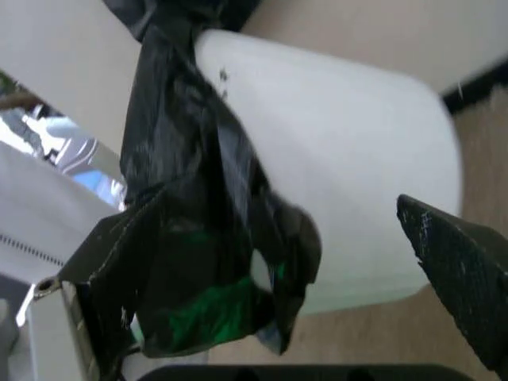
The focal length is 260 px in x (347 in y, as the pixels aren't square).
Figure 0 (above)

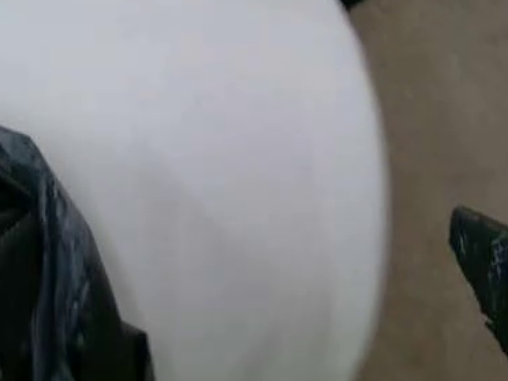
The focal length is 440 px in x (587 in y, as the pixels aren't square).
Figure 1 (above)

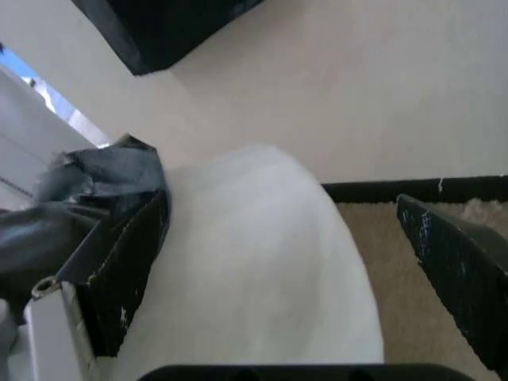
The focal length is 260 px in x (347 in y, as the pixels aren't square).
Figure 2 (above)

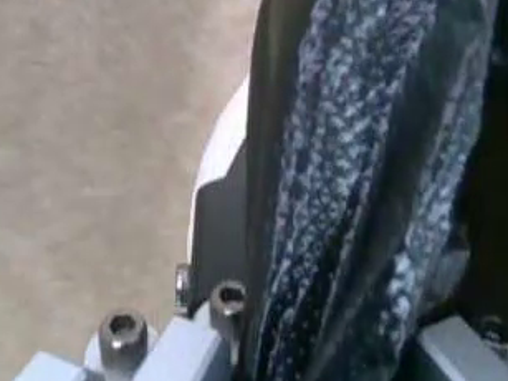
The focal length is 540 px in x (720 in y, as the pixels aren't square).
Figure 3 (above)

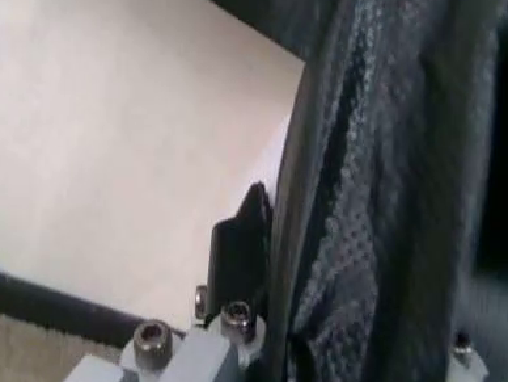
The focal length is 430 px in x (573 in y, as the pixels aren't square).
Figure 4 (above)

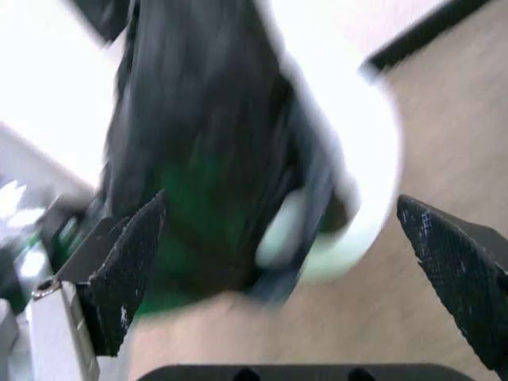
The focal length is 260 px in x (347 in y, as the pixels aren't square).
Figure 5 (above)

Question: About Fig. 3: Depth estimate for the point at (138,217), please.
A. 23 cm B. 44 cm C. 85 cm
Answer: B. 44 cm

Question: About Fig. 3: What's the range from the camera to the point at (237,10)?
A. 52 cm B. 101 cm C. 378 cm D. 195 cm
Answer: A. 52 cm

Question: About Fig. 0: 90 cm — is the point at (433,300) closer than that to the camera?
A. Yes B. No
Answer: A. Yes

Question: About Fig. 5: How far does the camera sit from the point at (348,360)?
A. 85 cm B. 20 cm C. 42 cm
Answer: C. 42 cm

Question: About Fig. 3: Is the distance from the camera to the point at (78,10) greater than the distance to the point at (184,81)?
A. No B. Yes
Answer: A. No

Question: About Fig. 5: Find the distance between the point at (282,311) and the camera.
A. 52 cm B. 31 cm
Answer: A. 52 cm

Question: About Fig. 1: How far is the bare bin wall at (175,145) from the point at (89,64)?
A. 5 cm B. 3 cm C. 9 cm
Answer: B. 3 cm

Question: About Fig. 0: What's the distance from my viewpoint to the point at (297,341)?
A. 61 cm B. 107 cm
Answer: A. 61 cm

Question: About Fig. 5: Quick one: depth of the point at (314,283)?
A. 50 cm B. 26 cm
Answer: A. 50 cm

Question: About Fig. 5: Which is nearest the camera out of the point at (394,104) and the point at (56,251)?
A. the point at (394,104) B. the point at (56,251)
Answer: B. the point at (56,251)

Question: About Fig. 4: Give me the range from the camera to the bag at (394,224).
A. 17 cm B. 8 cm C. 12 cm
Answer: B. 8 cm

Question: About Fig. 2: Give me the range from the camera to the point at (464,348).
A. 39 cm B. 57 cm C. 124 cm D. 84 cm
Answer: A. 39 cm

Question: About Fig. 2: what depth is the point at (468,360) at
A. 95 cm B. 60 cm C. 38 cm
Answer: C. 38 cm

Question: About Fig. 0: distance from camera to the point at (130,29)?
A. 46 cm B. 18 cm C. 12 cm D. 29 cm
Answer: A. 46 cm

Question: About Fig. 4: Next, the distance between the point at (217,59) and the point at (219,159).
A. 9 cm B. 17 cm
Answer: A. 9 cm

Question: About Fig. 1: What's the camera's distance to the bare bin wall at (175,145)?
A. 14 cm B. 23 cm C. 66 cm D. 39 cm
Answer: A. 14 cm

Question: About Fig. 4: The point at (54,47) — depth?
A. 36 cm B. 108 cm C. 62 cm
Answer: A. 36 cm

